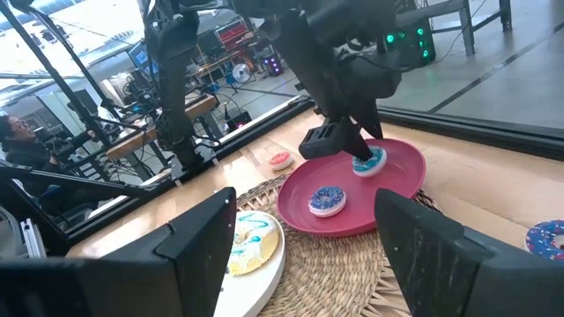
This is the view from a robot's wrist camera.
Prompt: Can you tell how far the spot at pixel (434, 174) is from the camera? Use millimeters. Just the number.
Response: 362

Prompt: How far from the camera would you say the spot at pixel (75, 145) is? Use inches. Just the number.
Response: 66.8

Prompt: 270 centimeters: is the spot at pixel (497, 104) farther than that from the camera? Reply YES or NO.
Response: NO

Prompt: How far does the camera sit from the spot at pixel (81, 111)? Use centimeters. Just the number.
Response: 176.5

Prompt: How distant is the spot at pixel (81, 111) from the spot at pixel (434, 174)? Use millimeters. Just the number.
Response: 2034

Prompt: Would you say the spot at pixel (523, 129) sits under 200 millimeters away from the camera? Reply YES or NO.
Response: NO

